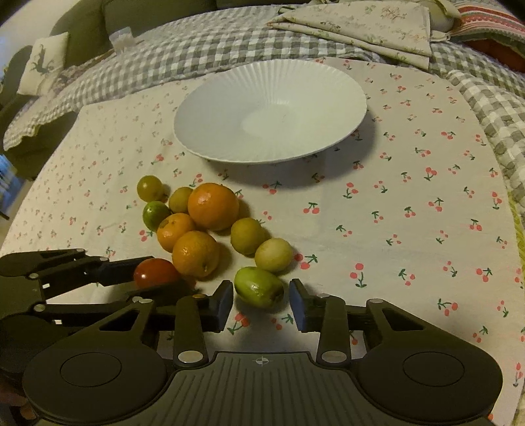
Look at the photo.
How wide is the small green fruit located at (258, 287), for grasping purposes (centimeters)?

2.5 centimeters

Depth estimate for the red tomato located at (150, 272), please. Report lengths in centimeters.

16.4 centimeters

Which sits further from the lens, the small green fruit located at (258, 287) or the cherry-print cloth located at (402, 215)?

the cherry-print cloth

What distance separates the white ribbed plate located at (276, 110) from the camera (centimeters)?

28.0 centimeters

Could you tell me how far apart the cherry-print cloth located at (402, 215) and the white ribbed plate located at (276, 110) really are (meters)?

0.195 meters

